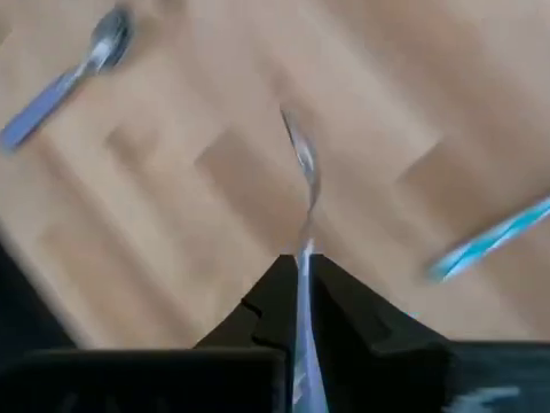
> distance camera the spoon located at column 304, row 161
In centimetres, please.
25.1 cm
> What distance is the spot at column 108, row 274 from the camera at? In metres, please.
0.301 m
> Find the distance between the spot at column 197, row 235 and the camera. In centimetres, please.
27.7 cm
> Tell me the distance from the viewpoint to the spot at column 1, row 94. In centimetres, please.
31.0 cm
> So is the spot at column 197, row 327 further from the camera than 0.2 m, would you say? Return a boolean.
true
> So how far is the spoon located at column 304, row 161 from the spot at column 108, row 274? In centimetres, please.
18.6 cm
